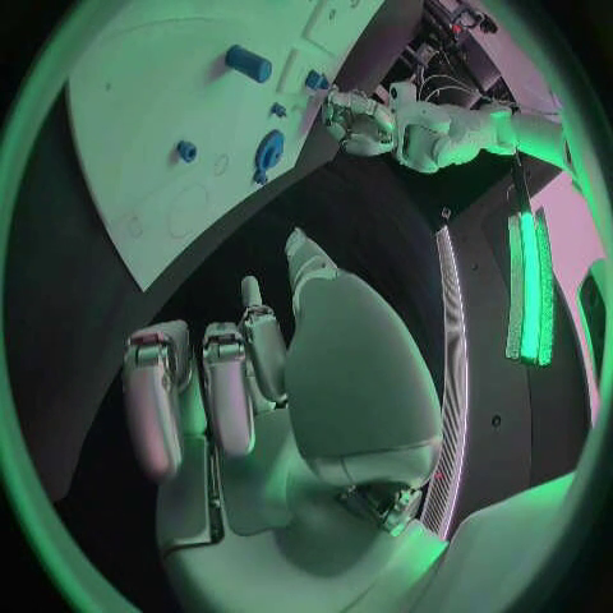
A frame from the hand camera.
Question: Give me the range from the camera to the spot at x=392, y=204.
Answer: 149cm.

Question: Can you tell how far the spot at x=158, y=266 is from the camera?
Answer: 18cm.

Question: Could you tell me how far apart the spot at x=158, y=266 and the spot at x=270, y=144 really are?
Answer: 21cm.

